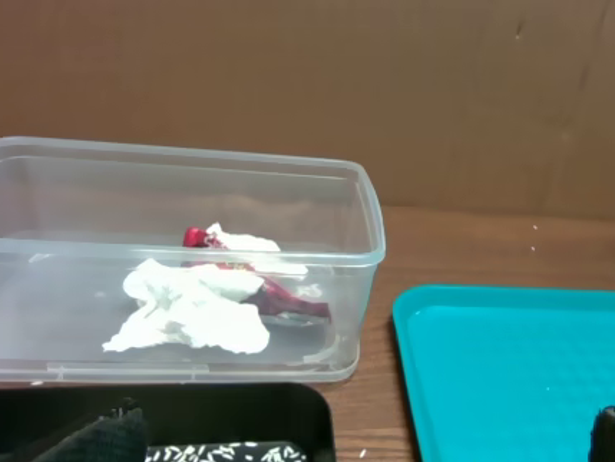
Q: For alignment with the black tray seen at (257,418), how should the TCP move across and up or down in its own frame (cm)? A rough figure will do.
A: Shift 7 cm left and 13 cm down.
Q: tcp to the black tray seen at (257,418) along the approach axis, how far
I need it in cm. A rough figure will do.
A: 14 cm in the pointing direction.
